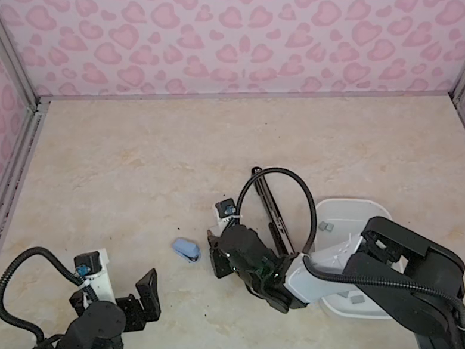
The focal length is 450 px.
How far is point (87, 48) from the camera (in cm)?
114.3
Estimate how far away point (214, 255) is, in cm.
84.9
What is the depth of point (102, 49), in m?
1.146
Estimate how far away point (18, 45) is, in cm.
113.8
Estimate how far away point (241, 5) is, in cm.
105.8
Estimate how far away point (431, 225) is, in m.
0.981
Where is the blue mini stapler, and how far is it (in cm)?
(190, 251), 91.5 cm
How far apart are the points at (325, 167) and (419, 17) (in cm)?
43.1
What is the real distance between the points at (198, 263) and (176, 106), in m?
0.460
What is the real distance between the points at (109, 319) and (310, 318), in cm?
43.0
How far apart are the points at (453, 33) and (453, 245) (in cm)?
52.4
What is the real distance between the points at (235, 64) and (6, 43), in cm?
57.6
